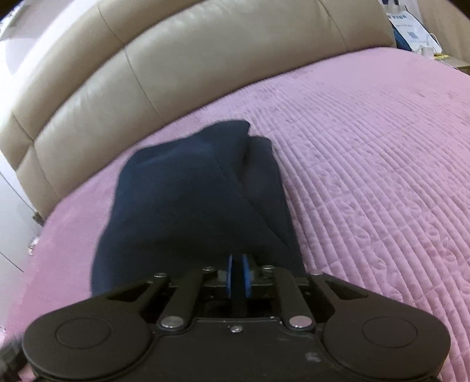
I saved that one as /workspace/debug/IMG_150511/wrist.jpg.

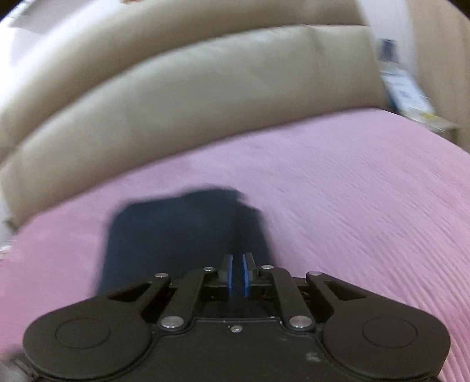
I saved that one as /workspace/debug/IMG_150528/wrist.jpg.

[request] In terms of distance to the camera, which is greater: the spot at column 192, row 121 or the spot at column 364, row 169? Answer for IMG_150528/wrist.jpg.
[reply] spot at column 192, row 121
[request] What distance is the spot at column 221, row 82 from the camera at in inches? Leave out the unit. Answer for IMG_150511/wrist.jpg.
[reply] 27.3
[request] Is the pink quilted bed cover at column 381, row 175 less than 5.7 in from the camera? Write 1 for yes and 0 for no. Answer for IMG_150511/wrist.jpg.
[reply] 0
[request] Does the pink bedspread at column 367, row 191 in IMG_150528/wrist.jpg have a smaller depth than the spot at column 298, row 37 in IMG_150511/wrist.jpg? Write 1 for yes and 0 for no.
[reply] 1
